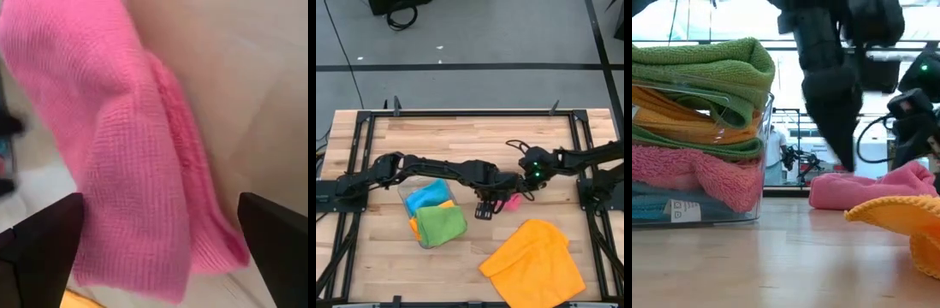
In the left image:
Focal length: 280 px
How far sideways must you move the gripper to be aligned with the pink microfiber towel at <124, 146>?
Left: 1.6 cm
